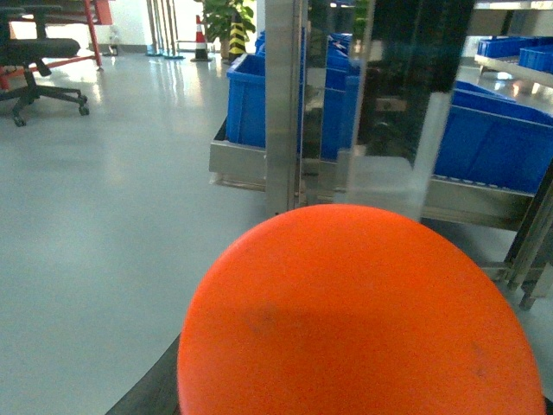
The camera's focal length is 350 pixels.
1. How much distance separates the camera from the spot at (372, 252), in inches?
Around 3 inches.
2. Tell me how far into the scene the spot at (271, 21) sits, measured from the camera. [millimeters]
Around 622 millimeters.
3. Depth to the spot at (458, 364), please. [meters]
Around 0.06 meters.
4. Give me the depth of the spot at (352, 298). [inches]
Around 3 inches.
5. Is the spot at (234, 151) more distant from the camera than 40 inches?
Nope.
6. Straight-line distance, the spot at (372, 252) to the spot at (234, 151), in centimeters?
Around 75 centimeters.
